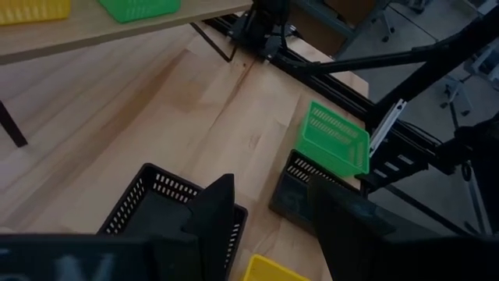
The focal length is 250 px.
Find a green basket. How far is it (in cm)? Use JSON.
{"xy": [127, 11], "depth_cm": 29.5}
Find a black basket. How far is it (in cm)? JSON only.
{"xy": [154, 180], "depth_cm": 34.7}
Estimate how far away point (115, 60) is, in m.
0.455
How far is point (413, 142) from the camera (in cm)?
68.4
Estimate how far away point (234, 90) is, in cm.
53.6
